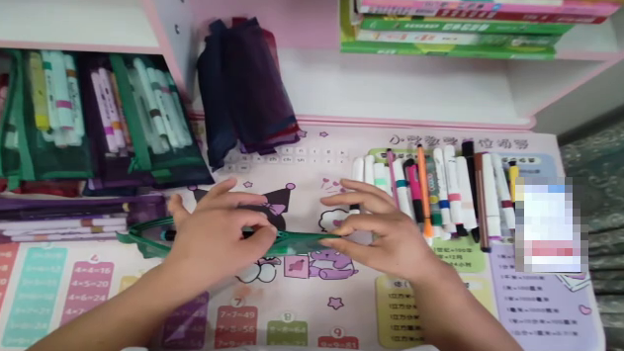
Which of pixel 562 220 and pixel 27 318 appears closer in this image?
pixel 27 318

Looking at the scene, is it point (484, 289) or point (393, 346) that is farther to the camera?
point (484, 289)

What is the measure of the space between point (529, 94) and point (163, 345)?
26.79 inches

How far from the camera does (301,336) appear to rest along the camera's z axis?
12.00 inches

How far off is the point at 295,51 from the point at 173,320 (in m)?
0.54

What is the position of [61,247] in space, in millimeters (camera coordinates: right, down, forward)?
(-298, 109, 314)

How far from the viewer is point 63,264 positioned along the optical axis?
304 millimetres

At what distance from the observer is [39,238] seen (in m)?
0.30

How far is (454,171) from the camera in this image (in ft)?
1.38

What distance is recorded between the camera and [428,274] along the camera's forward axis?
0.28m

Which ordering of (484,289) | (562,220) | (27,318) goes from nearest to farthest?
(27,318), (484,289), (562,220)

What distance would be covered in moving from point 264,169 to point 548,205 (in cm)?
39.1

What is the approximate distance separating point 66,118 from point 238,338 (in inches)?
14.79

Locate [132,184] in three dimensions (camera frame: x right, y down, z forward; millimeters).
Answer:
(-208, 13, 340)

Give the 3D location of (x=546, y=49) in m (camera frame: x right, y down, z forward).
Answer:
(0.230, -0.157, 0.395)

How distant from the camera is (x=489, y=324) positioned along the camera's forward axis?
0.29 meters

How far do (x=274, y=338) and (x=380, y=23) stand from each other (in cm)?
42.6

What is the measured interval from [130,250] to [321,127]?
337mm

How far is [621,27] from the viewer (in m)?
0.43

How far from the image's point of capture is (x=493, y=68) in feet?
1.92

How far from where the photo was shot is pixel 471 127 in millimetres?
526

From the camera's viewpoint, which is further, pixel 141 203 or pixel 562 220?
pixel 562 220

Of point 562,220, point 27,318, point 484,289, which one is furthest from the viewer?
point 562,220
